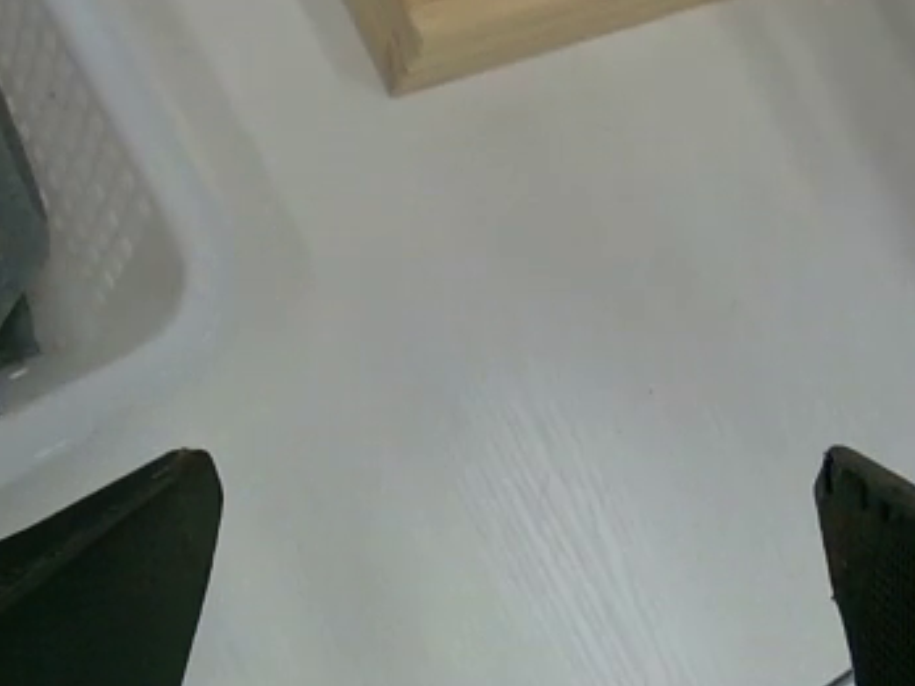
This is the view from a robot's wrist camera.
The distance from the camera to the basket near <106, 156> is 319 mm.
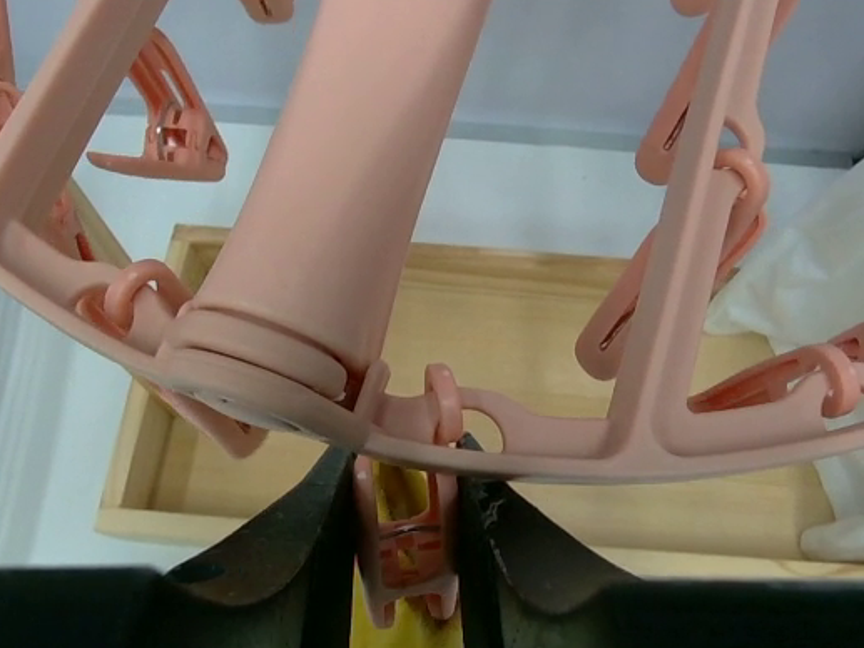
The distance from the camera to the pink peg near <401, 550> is 123 mm.
